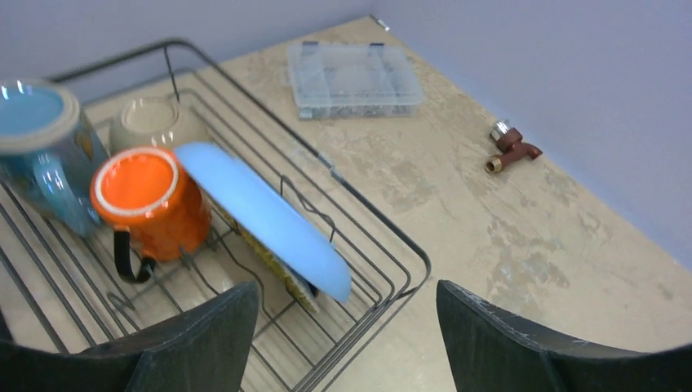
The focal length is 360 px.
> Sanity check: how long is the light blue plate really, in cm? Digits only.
17.5
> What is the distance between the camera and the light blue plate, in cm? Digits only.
24.3
